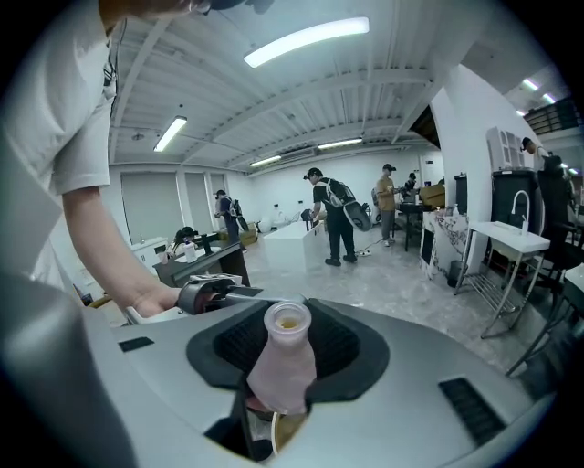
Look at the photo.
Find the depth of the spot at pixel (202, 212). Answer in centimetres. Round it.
421
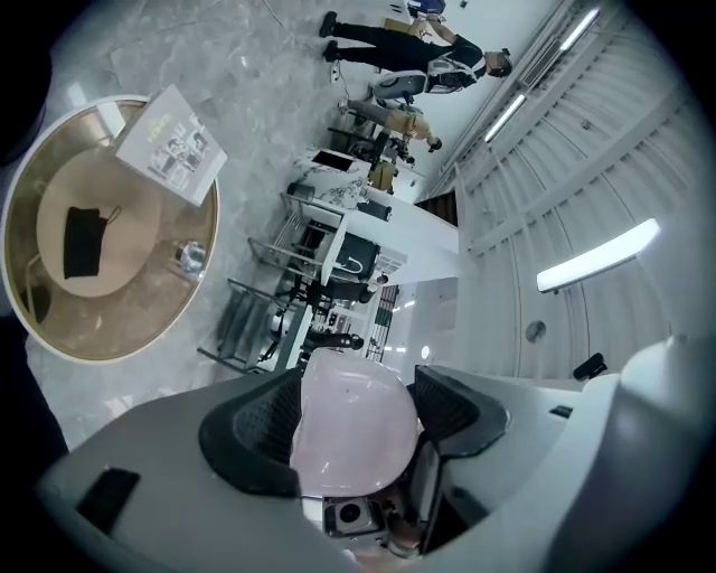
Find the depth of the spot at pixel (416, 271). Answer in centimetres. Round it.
430
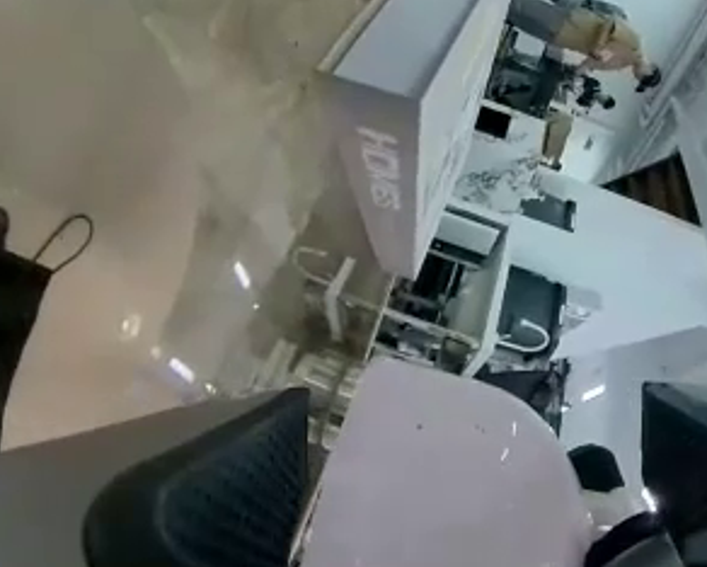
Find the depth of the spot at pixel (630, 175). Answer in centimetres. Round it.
353
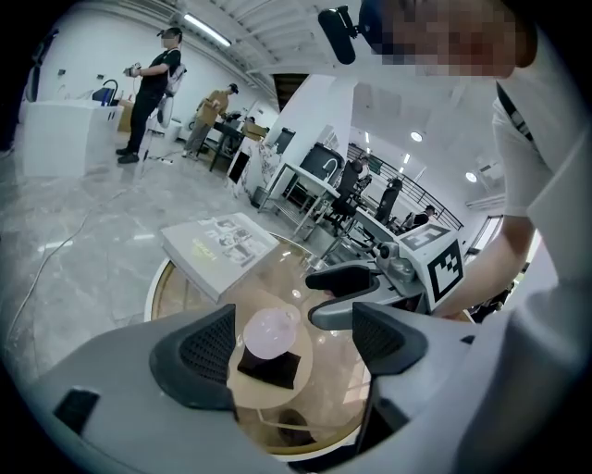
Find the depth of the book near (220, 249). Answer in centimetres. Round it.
26
